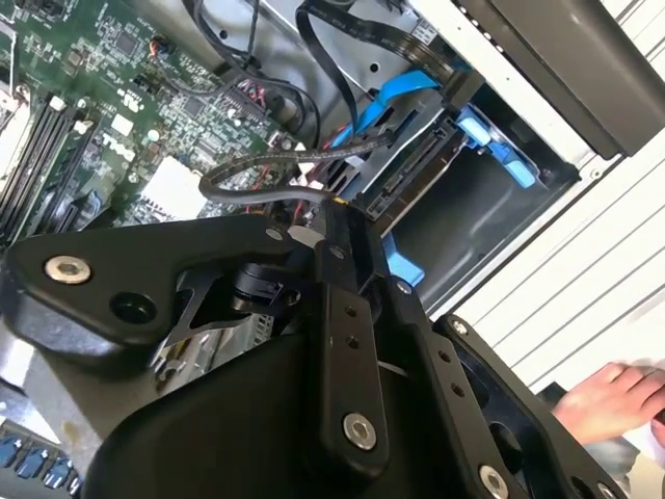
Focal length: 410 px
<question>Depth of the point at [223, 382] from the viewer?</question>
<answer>72 mm</answer>
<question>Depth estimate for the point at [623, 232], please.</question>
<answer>372 mm</answer>
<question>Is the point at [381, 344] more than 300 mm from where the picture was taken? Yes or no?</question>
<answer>no</answer>
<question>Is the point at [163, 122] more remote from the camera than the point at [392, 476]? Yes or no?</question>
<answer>yes</answer>
